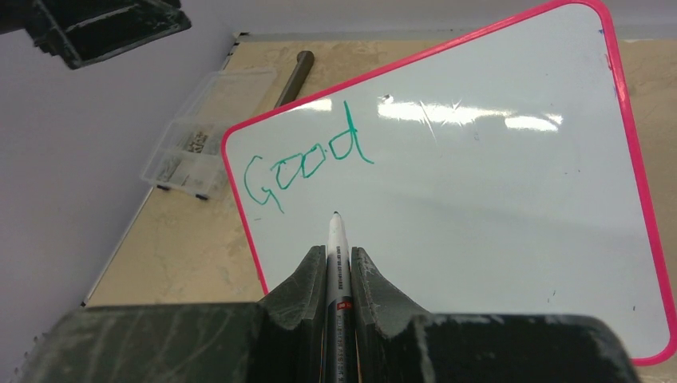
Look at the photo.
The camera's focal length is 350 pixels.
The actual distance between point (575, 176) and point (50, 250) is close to 0.808 meters.
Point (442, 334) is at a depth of 0.033 meters.
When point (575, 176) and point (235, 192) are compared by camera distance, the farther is point (235, 192).
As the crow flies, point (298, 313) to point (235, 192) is 0.314 meters.
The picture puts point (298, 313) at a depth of 0.077 meters.
